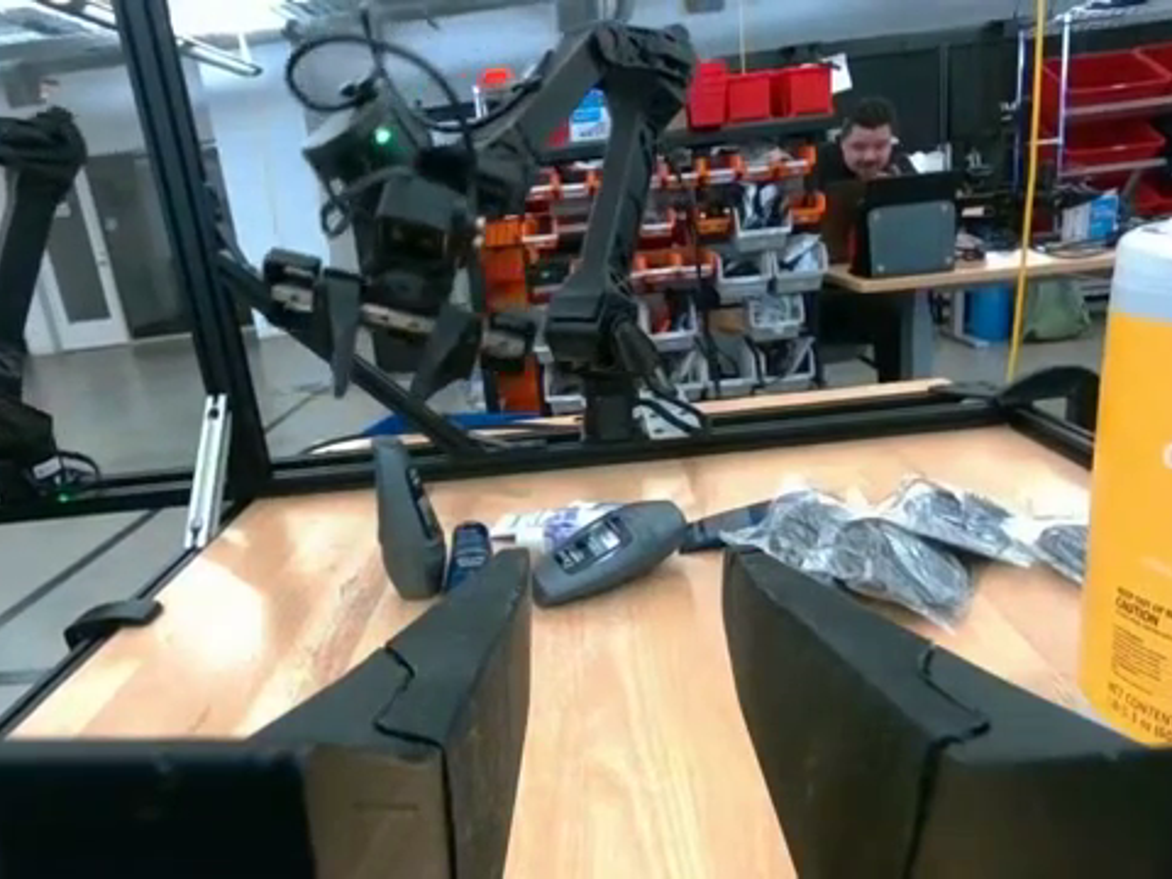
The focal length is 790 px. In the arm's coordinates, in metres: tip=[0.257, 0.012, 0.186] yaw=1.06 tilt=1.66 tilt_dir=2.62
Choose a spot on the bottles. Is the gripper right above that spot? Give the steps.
Bottles: at (606, 550)
Where the gripper would land: below the picture
Offset right in the picture ≈ 0.006 m
Offset up in the picture ≈ 0.380 m
Picture right, in the arm's axes = (cos(yaw), sin(yaw)) = (cos(1.06), sin(1.06)) = (0.489, 0.872)
Picture up, in the arm's axes = (-sin(yaw), cos(yaw)) = (-0.872, 0.489)
Move = offset right × picture right + offset up × picture up = 0.006 × (0.489, 0.872) + 0.380 × (-0.872, 0.489) = (-0.328, 0.191) m
Target = tip + move = (0.257, 0.012) + (-0.328, 0.191) = (-0.071, 0.203) m
Distance to move = √((-0.328)² + 0.191²) = 0.380 m
Lined up (within 0.02 m)? 0.380 ≥ 0.02, so no
